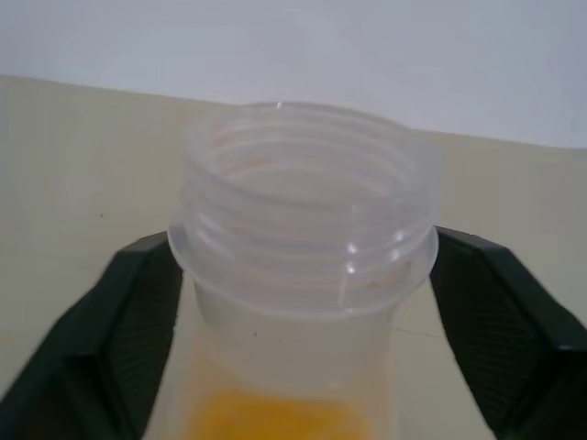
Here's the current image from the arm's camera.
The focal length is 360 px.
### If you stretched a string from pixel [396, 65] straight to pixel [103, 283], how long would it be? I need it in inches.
approx. 18.4 inches

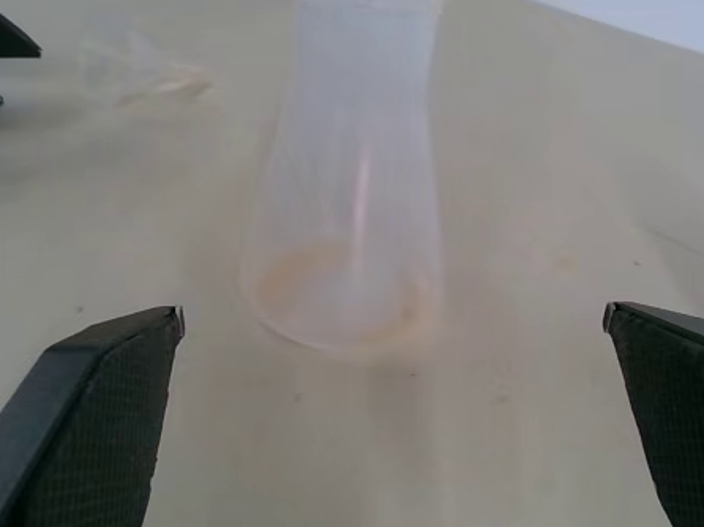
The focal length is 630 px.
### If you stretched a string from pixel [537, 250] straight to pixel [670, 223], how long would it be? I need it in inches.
approx. 3.5 inches

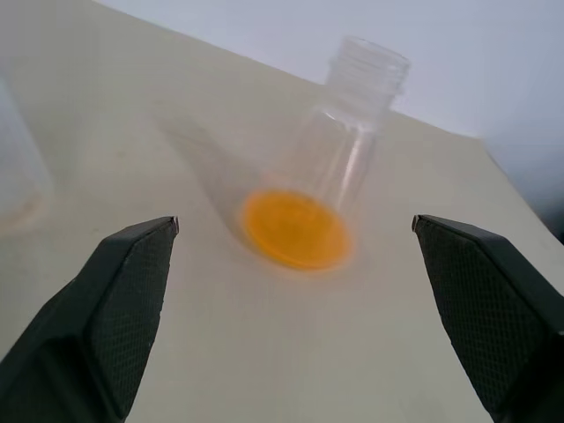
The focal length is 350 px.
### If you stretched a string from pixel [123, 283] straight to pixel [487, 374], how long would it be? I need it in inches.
approx. 2.9 inches

